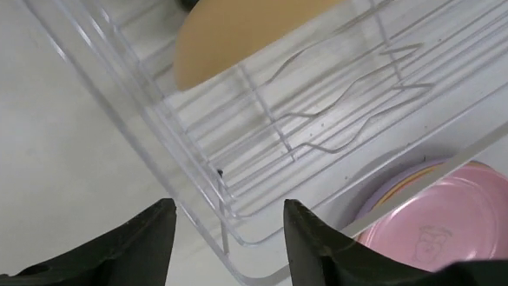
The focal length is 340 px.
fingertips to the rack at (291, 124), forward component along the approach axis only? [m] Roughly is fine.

0.14 metres

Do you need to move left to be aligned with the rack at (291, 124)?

no

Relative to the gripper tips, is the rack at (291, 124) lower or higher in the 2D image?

higher

